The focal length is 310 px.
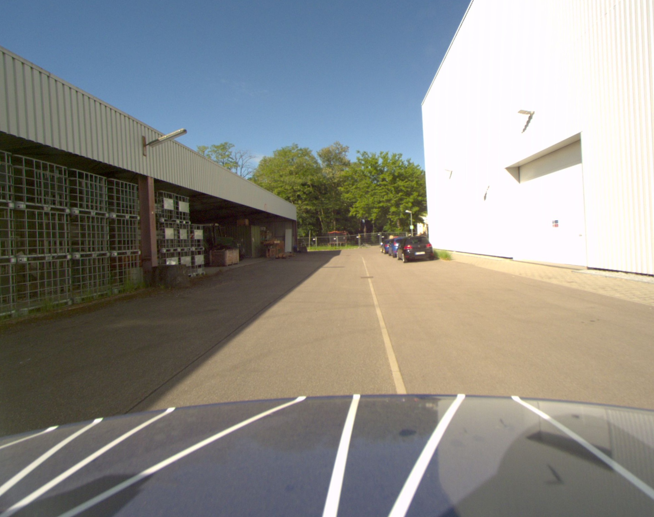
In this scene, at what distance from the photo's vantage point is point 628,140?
23.1 feet

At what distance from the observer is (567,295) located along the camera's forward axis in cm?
662

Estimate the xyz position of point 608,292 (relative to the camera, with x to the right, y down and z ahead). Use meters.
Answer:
(6.53, 0.78, 6.56)

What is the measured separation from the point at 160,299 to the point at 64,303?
2.10 meters

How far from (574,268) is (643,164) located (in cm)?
466

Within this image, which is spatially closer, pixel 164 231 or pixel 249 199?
pixel 164 231

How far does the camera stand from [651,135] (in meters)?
6.39

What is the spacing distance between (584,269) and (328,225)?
51.0m

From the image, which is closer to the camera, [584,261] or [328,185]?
[584,261]

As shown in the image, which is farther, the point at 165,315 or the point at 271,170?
the point at 271,170

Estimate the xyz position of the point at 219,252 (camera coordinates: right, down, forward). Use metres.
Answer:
(-6.76, -0.45, 20.69)

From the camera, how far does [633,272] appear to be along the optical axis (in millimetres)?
7319

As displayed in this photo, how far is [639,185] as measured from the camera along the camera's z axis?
685 centimetres

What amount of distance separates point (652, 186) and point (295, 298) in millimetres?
9350

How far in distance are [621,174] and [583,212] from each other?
2.60 meters

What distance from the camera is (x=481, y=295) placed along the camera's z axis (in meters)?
7.61

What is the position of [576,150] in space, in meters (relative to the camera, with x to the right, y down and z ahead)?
(8.71, -3.74, 9.74)

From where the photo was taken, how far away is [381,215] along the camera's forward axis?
4910 cm

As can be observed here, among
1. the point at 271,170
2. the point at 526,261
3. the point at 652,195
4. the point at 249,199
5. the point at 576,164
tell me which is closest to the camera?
the point at 652,195

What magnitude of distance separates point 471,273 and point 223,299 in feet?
29.2

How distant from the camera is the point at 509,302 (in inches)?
263

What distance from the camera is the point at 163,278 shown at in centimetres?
1106

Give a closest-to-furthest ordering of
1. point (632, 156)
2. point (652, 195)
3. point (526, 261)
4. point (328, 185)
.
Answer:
point (652, 195)
point (632, 156)
point (526, 261)
point (328, 185)
